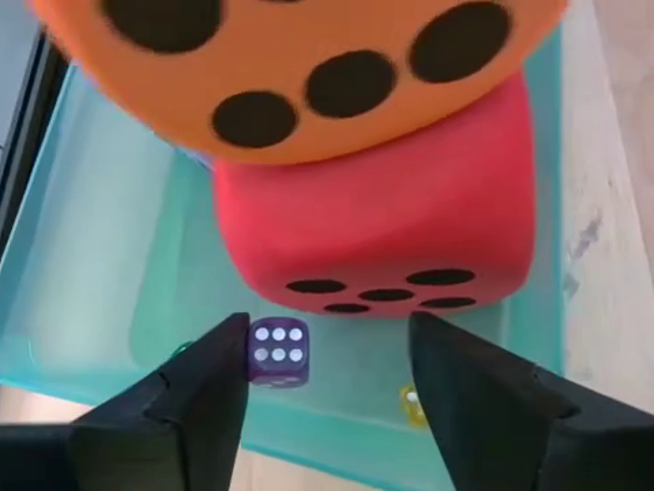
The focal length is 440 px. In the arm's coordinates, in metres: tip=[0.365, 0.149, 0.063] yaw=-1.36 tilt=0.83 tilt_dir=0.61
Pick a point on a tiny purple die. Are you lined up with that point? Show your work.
Tiny purple die: at (278, 351)
Spot straight below the gripper: (384, 364)
Offset right in the picture ≈ -0.008 m
Offset up in the picture ≈ -0.008 m (as if seen from straight overhead; perspective puts the point's pixel above the landing spot)
Picture right, in the arm's axes = (cos(yaw), sin(yaw)) = (cos(-1.36), sin(-1.36)) = (0.209, -0.978)
Picture up, in the arm's axes = (-sin(yaw), cos(yaw)) = (0.978, 0.209)
Move = offset right × picture right + offset up × picture up = -0.008 × (0.209, -0.978) + (-0.008) × (0.978, 0.209) = (-0.009, 0.006) m
Goal = tip + move = (0.365, 0.149) + (-0.009, 0.006) = (0.356, 0.155) m
Distance to move = √((-0.009)² + 0.006²) = 0.011 m
Lined up (within 0.02 m)? 0.011 < 0.02, so yes
